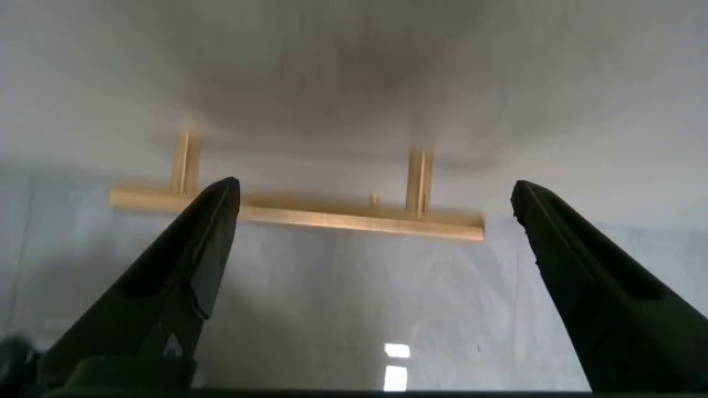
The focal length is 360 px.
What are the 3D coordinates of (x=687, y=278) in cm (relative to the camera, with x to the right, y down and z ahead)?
(48.8, 11.7, 52.0)

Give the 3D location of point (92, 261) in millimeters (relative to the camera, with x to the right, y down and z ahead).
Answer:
(-383, 94, 526)

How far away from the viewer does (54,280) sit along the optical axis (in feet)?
1.721

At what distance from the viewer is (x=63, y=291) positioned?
0.523 m

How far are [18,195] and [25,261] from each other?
3.90 inches

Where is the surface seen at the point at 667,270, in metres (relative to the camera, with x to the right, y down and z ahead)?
(0.461, 0.106, 0.522)

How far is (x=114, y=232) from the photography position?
20.78 inches

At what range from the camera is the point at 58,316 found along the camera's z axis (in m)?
0.522

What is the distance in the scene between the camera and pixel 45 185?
530mm

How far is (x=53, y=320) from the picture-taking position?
1.710 ft

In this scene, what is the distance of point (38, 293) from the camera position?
0.523 meters

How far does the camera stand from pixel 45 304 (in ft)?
1.713

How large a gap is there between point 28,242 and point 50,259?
4.1 cm

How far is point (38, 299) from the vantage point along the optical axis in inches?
20.58
